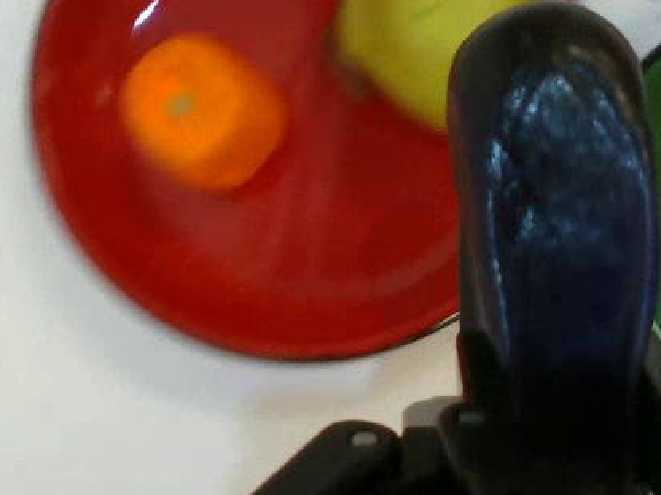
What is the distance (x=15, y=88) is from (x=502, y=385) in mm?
388

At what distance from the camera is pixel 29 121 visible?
43.4cm

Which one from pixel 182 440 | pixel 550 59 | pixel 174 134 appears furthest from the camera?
pixel 182 440

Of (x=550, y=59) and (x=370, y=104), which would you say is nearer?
(x=550, y=59)

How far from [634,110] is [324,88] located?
30.8 cm

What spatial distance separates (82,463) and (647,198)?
35.5cm

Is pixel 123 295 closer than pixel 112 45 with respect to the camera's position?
Yes

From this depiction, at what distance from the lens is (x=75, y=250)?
461mm

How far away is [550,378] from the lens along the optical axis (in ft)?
0.497

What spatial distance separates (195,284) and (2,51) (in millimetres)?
159

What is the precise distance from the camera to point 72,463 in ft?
1.467

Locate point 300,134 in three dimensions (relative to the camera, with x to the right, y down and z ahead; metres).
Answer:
(-0.014, -0.052, 0.443)

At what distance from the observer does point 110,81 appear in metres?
0.460

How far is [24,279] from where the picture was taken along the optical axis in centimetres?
46.4

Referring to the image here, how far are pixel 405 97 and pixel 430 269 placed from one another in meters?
0.080

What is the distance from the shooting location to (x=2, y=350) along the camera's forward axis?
0.461 metres

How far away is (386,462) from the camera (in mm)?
132

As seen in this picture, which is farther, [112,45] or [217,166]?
[112,45]

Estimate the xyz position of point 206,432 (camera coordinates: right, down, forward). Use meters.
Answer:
(-0.055, 0.082, 0.437)

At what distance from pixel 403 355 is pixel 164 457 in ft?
0.381

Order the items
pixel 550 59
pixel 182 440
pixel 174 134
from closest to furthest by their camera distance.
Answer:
pixel 550 59 → pixel 174 134 → pixel 182 440

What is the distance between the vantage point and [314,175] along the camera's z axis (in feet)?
1.440

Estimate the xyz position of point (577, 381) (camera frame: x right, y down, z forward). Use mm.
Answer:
(39, 21, 152)
